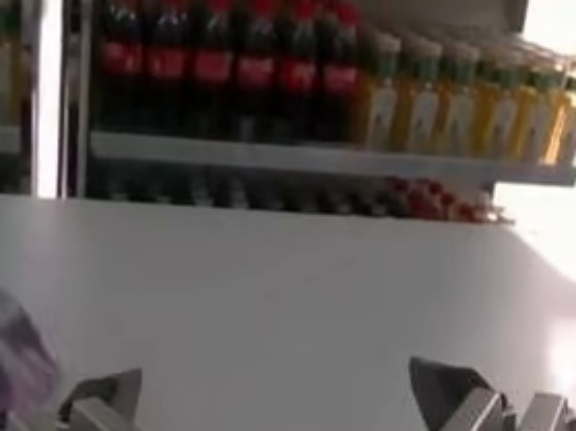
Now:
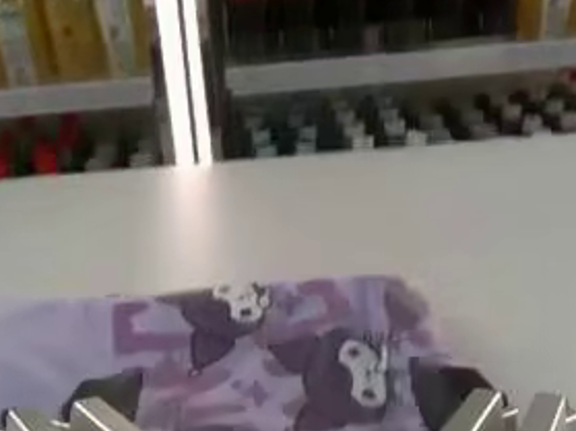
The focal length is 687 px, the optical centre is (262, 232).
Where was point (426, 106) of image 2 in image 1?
[270, 193]
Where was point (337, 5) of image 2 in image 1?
[197, 94]
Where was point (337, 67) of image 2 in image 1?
[191, 146]
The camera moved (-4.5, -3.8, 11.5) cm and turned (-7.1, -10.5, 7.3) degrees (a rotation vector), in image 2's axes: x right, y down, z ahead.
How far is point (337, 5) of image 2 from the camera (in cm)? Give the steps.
In image 1: (197, 94)
Lens distortion: small
Without the rotation = (197, 94) rotated by (7.1, 10.5, -7.3) degrees = (300, 5)
Shift in x = 300 - 337 = -37 px
Pixels from centre = 300 - 262 = 38 px
Depth = (focal length · move right - pixels from centre · move ahead) / shift = (687 · (-4.5) - 38 · 11.5) / (-37) = (-3091.5 - 437) / (-37) = -3528.5 / (-37) = 95.4 cm
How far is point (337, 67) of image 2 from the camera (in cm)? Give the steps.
In image 1: (191, 146)
Lens distortion: small
Without the rotation = (191, 146) rotated by (7.1, 10.5, -7.3) degrees = (301, 60)
Shift in x = 301 - 337 = -36 px
Pixels from centre = 301 - 262 = 39 px
Depth = (focal length · move right - pixels from centre · move ahead) / shift = (687 · (-4.5) - 39 · 11.5) / (-36) = (-3091.5 - 448.5) / (-36) = -3540 / (-36) = 98.3 cm
